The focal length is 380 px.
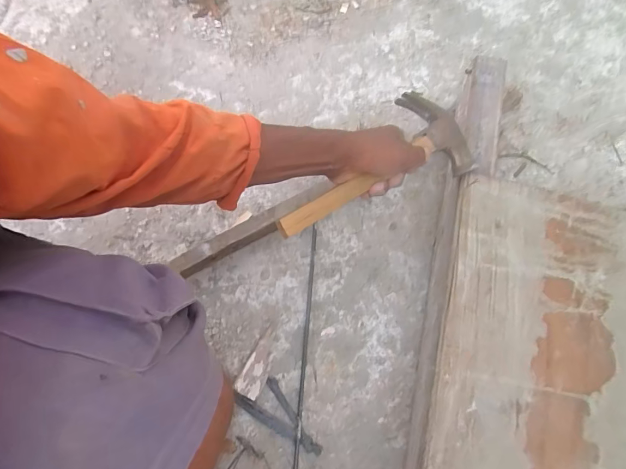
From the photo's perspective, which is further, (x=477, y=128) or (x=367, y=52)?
(x=367, y=52)

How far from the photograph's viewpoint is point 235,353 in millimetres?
549

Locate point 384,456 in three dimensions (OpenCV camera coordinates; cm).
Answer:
(9.4, 29.4, 50.5)

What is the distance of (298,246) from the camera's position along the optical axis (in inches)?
23.32

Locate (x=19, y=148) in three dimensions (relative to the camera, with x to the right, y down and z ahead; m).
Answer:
(-0.149, -0.044, 0.194)

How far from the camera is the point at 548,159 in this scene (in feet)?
2.047

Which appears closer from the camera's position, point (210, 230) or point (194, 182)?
point (194, 182)

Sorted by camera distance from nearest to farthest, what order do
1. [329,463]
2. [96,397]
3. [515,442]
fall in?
[96,397], [515,442], [329,463]

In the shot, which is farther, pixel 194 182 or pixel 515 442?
pixel 515 442

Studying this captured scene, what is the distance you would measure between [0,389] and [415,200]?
0.553 meters

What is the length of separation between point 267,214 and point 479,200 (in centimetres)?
28.8

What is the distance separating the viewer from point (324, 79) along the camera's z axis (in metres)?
0.677

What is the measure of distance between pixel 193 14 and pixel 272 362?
647 mm

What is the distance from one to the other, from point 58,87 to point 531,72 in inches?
28.69

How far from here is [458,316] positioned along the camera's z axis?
1.464ft

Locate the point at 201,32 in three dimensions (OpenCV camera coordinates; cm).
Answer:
(-20.9, -37.8, 71.3)

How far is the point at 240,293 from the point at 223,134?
29.2 cm

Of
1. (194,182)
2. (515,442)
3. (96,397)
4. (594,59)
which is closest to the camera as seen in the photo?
(96,397)

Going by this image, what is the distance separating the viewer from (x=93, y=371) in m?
0.161

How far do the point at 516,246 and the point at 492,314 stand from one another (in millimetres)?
94

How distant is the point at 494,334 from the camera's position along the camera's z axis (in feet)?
1.468

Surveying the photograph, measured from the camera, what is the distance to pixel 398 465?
500 millimetres

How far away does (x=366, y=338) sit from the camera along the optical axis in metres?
0.550
